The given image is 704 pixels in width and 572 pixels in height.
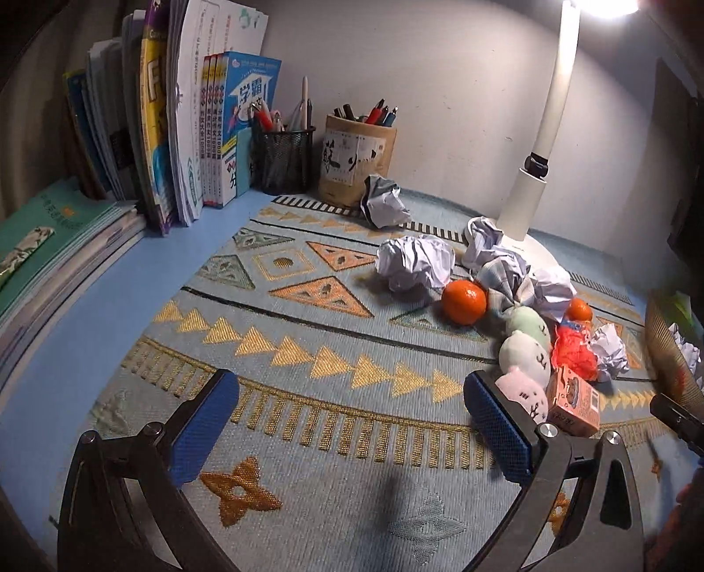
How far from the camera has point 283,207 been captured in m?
0.34

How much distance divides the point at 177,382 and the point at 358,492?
0.421 ft

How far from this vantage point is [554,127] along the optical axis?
230 mm

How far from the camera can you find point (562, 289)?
0.686ft

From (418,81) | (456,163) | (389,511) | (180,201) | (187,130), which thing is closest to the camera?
(389,511)

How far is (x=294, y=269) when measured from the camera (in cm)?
24.5

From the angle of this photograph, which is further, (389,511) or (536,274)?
(536,274)

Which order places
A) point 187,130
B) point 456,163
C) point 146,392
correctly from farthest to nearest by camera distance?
point 456,163, point 187,130, point 146,392

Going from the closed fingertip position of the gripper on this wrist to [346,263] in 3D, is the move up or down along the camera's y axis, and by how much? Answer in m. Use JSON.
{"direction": "up", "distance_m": 0.064}

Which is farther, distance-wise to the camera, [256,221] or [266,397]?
[256,221]

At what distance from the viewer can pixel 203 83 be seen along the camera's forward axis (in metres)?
0.21

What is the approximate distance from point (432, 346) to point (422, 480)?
10.3 centimetres

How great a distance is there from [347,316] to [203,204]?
26.9cm

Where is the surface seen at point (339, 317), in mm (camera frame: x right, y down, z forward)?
(-7, 18, 208)

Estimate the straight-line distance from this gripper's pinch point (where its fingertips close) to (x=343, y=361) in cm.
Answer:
4.9

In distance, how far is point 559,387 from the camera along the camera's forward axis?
0.15 metres

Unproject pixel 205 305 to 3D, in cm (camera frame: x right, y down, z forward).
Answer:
(-11.5, 1.0, 19.6)

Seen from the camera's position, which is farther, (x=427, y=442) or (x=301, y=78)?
(x=301, y=78)

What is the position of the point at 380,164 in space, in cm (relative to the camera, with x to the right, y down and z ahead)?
(4.1, -16.9, 32.4)

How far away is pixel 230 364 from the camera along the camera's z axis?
0.16 meters

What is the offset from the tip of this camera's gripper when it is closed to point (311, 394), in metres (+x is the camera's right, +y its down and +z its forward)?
(-0.023, 0.027, 0.026)

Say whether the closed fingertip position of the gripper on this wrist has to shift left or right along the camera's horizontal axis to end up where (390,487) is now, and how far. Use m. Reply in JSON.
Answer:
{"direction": "right", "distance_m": 0.022}

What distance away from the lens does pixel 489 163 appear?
13.85 inches

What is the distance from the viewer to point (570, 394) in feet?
0.47

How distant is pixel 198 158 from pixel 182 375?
0.27 m

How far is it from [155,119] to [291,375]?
0.29 m

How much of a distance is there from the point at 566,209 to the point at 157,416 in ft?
1.98
